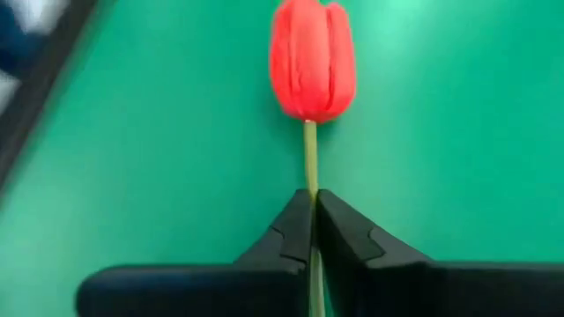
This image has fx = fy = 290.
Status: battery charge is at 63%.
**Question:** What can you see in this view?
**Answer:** I can see a red tulip, black gripper fingers, a green surface and a dark edge in the corner.

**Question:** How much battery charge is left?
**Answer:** 63%

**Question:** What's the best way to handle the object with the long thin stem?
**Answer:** Hold it gently by the stem so it doesn't bend and the petals aren't crushed.

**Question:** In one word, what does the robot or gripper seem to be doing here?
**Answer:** Grasping

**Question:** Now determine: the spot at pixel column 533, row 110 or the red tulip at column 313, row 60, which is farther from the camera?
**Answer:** The spot at pixel column 533, row 110

